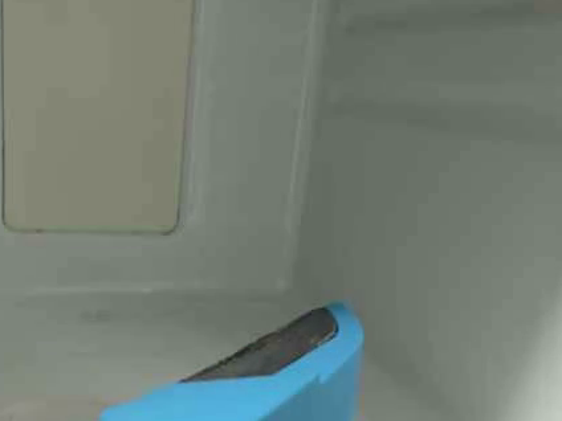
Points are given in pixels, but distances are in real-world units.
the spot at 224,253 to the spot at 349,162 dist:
9.7 cm.
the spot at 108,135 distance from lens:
33.4 cm.
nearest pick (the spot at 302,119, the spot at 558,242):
The spot at 558,242.
